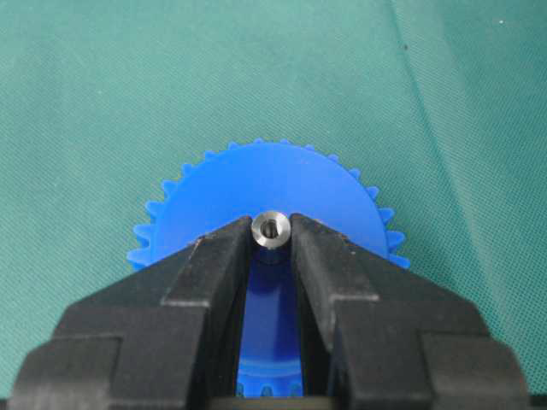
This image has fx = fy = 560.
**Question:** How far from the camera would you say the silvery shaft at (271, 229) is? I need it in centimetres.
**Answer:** Estimated at 16.5 centimetres.

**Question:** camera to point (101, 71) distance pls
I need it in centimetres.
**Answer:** About 23.5 centimetres from the camera.

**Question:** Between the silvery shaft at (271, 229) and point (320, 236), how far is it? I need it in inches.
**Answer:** About 1.4 inches apart.

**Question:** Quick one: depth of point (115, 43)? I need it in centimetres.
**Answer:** I'd say 24.1 centimetres.

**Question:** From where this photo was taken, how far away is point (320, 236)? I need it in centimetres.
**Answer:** That's 13.1 centimetres.

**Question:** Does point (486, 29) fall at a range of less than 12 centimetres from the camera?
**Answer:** no

